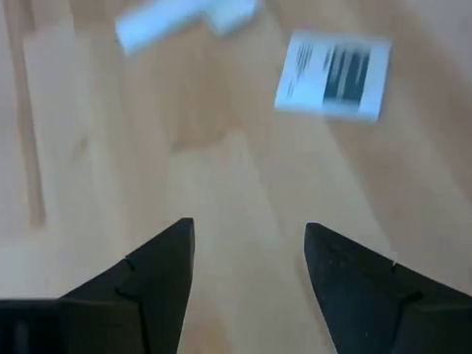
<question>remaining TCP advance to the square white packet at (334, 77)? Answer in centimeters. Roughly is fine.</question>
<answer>10 centimeters.</answer>
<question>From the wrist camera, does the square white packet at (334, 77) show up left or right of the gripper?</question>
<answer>Right.</answer>
